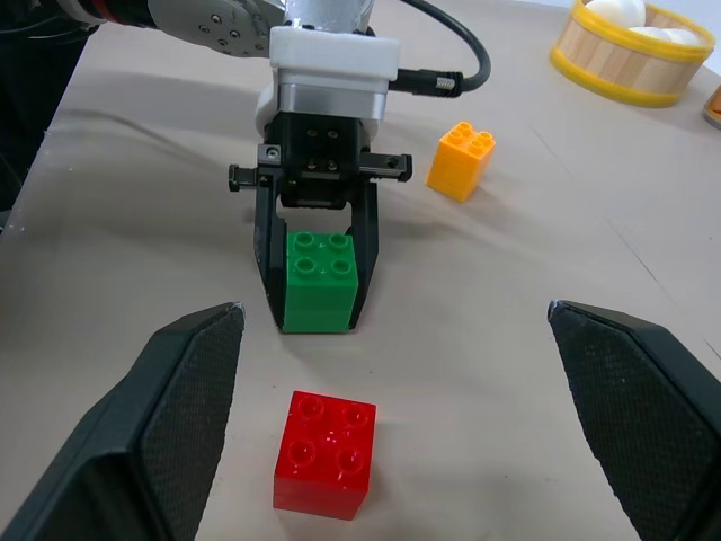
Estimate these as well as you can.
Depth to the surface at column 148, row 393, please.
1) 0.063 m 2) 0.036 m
1
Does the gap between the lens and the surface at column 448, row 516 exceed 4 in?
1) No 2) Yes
2
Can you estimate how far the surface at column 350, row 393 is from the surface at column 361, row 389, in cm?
0.5 cm
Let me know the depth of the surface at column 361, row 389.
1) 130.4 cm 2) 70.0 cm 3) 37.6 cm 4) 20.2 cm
4
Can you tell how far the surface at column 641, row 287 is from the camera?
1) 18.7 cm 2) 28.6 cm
2
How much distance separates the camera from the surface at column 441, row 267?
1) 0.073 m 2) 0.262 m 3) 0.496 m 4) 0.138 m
2
